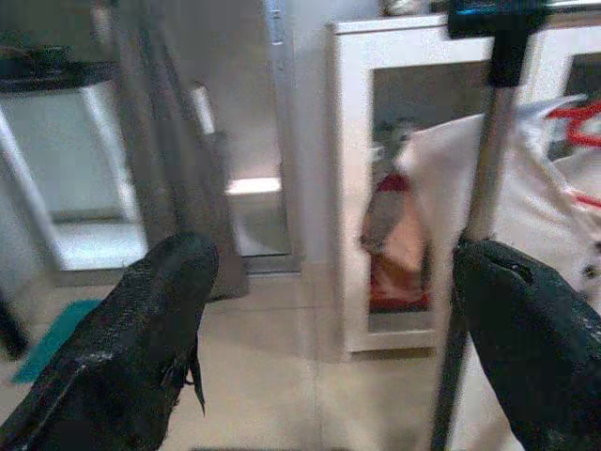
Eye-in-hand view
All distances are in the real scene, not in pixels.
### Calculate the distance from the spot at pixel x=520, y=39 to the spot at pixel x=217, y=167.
93.4 centimetres

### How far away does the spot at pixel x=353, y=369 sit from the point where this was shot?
106.6 centimetres

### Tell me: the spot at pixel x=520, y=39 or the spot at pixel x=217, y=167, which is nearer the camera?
the spot at pixel x=520, y=39

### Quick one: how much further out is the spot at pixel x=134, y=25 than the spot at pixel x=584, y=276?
56.5 centimetres

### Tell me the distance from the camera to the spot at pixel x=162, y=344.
7.0 centimetres

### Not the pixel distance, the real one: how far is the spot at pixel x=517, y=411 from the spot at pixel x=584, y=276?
31.1 centimetres

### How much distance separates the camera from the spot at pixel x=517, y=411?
7.7 centimetres

